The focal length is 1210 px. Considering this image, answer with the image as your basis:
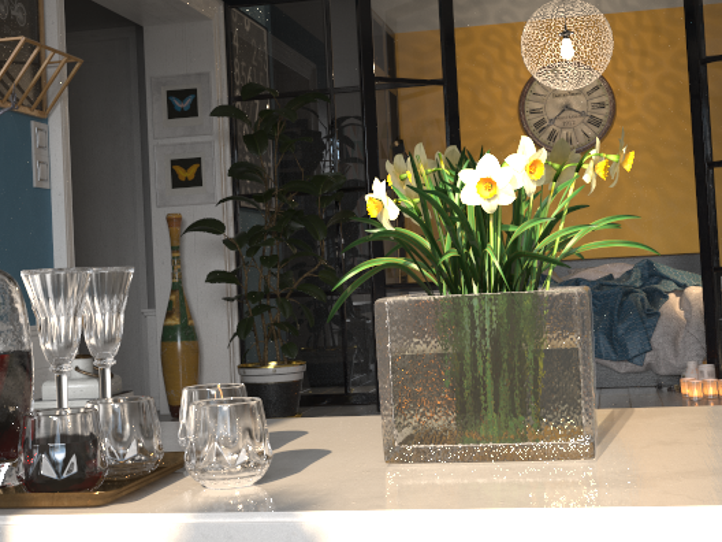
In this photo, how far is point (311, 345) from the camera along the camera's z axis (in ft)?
22.6

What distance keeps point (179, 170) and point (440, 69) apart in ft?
5.22

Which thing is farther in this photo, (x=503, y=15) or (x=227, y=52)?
(x=503, y=15)

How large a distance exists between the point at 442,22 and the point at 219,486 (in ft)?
18.9

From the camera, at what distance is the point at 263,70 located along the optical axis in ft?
22.8

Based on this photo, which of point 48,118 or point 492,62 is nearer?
point 48,118

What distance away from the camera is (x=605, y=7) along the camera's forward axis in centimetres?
916

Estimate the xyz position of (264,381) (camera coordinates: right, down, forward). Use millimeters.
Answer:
(-487, 554, 6136)

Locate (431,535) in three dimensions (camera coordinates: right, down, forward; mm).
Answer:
(59, 220, 1017)

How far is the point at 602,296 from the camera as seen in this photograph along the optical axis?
23.5 feet

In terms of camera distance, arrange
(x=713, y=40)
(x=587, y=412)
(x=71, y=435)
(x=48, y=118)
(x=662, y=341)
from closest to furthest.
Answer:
(x=71, y=435) → (x=587, y=412) → (x=48, y=118) → (x=713, y=40) → (x=662, y=341)

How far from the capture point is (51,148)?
4.82 meters

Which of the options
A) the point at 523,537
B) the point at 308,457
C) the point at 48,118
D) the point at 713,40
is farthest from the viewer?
the point at 713,40

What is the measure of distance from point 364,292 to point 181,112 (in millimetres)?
1464

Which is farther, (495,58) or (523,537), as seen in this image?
(495,58)

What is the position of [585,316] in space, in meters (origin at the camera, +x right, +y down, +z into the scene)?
(0.23, 0.05, 1.22)

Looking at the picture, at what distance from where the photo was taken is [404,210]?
1.31 metres

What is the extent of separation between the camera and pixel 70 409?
121 cm

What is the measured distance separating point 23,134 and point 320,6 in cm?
270

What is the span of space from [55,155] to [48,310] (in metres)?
3.58

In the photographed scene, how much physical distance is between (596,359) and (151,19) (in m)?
3.19

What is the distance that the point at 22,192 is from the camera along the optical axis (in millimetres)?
4584

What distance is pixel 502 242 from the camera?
1.32m
